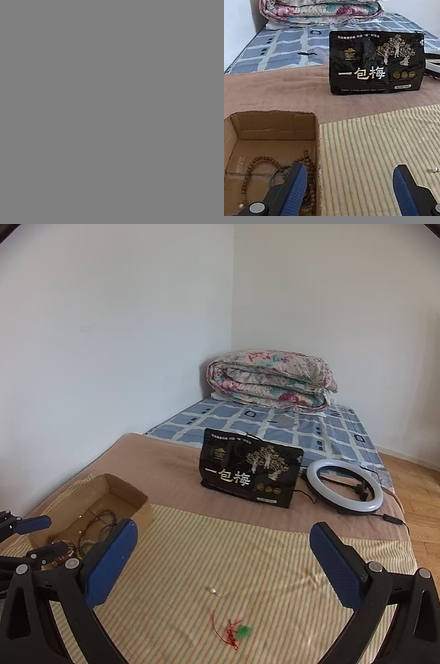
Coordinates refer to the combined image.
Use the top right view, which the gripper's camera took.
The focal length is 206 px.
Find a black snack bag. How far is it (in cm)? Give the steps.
Location: (376, 63)
Edges: (377, 30), (377, 92)
Apparent size = 92 - 30 = 62 px
Actual size ≈ 14.8 cm
Distance from the camera = focal length × actual size / apparent size = 206 × 14.8 / 62 = 49.2 cm
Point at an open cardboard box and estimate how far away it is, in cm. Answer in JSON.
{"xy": [310, 136], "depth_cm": 35.5}
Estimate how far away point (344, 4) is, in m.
1.067
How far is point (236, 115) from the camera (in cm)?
32.1
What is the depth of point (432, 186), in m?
0.291
